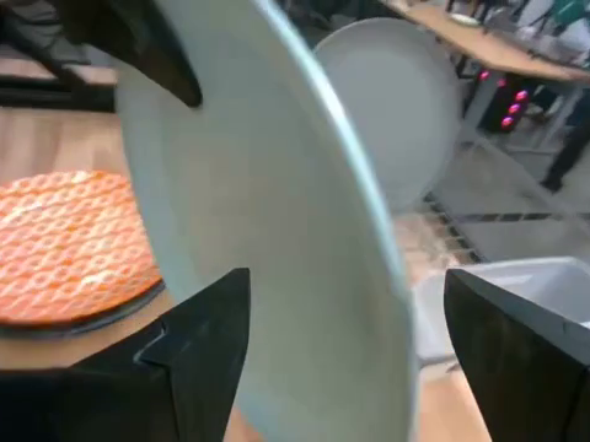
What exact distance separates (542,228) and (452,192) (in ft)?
1.758

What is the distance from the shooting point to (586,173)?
2.932 metres

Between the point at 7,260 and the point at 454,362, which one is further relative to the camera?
the point at 7,260

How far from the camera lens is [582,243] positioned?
212.4 cm

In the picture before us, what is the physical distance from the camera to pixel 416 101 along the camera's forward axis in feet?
1.779

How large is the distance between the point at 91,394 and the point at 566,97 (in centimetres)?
364.7

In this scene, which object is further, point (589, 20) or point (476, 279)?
point (589, 20)

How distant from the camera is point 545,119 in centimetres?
328.1

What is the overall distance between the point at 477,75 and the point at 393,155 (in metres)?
3.494

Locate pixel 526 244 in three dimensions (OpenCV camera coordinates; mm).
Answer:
(1204, 125, 1996)

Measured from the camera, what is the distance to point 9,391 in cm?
3.6

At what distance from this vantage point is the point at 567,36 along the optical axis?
2791 millimetres

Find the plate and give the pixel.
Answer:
(267,210)

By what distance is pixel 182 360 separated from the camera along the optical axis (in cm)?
6.4

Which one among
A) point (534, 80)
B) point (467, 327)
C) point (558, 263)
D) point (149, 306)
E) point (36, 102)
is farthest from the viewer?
point (534, 80)

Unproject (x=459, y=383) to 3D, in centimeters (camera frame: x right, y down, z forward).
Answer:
(16.5, 16.4, 39.2)

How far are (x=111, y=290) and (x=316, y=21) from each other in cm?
458.5

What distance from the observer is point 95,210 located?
0.460 m
